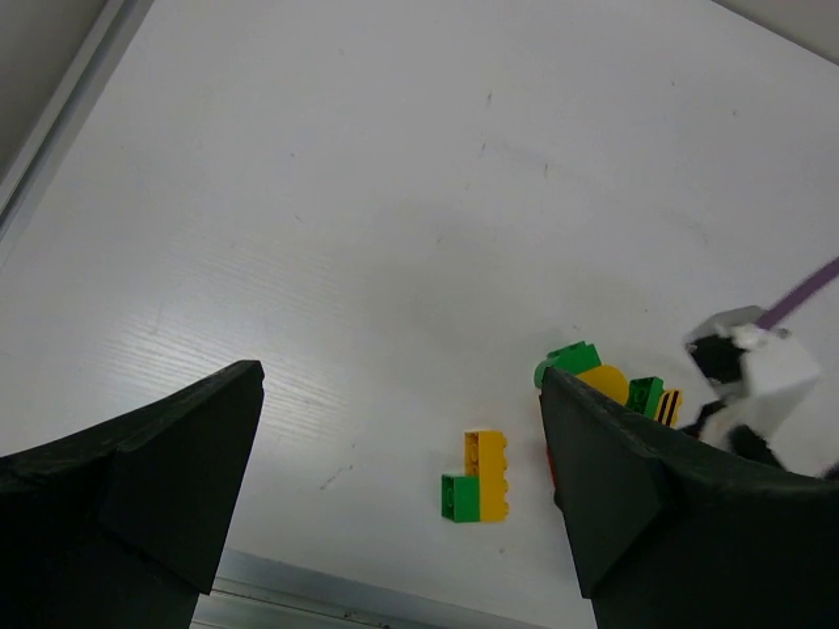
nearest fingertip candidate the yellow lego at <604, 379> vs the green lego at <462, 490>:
the green lego
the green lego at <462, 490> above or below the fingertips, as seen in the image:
below
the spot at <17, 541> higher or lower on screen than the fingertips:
lower
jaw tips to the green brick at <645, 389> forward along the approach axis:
5.8 inches
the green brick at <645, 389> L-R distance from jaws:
7.6 inches right
